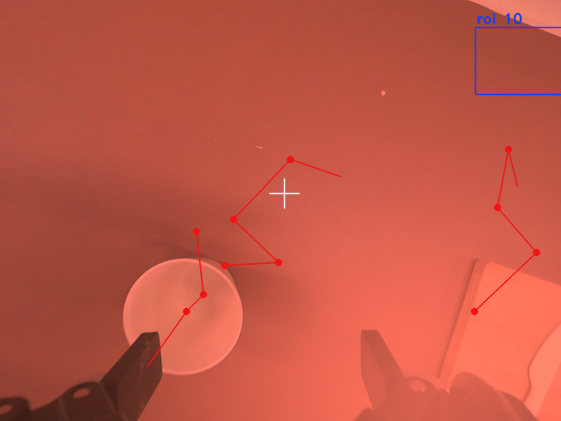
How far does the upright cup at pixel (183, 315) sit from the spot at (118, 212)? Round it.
The direct distance between the spot at (118, 212) and the upright cup at pixel (183, 315) works out to 11 centimeters.
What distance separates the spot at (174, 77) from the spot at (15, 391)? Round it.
The Euclidean distance from the spot at (174, 77) to the spot at (15, 391) measures 30 centimeters.
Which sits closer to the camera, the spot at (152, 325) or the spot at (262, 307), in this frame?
Between the spot at (152, 325) and the spot at (262, 307), the one more in the foreground is the spot at (152, 325).
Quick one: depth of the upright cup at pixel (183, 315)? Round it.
The z-distance from the camera to the upright cup at pixel (183, 315) is 29 centimeters.
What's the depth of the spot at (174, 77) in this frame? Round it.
The estimated depth of the spot at (174, 77) from the camera is 30 centimeters.
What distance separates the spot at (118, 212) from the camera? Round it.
The depth of the spot at (118, 212) is 29 centimeters.
